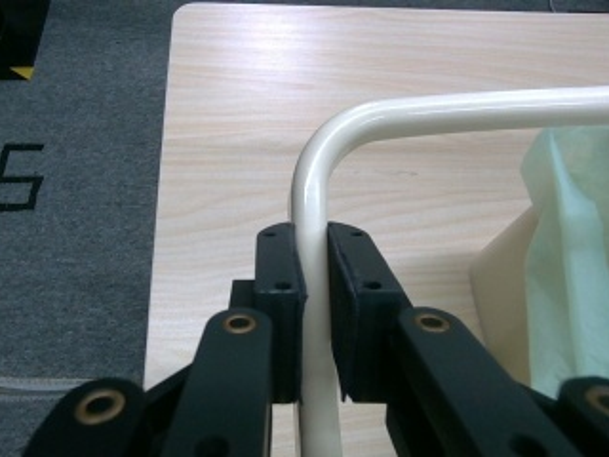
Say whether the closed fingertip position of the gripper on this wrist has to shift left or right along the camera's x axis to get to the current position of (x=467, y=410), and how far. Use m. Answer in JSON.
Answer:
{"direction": "right", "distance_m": 0.019}

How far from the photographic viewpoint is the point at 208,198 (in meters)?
0.309

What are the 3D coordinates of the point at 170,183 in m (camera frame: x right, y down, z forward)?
(-0.103, -0.034, 0.310)

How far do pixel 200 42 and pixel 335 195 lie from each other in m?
0.200

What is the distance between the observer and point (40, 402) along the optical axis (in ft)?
2.537

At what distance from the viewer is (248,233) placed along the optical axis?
301 mm

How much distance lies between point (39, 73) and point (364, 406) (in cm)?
130.3

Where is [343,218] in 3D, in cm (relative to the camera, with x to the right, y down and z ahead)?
(2.9, -0.8, 31.7)

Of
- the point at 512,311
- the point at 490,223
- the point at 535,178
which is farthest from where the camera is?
the point at 490,223

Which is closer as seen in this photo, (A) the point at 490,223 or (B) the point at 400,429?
(B) the point at 400,429

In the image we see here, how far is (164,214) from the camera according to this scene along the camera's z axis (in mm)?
298

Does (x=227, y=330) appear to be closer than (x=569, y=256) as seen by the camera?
Yes

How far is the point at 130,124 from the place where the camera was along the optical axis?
1090 mm

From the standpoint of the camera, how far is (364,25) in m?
0.419

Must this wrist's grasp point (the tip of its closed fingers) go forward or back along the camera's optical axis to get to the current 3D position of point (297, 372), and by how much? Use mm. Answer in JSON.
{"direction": "back", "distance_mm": 33}

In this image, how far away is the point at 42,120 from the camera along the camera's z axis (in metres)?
1.057

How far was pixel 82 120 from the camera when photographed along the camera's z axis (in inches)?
42.30

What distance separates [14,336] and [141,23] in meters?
0.988

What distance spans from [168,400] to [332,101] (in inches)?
13.31

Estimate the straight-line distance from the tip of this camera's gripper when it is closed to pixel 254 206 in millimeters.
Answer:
202

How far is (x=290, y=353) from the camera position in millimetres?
80

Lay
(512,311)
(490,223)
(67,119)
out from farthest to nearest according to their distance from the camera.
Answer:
(67,119) > (490,223) > (512,311)

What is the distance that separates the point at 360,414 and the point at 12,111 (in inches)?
48.43

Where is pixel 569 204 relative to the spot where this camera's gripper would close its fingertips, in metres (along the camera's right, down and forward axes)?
(0.111, -0.018, 0.069)

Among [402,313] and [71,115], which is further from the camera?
[71,115]

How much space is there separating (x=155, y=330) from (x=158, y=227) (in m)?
0.074

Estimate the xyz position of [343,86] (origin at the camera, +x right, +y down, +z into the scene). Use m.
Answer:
(0.035, -0.129, 0.378)
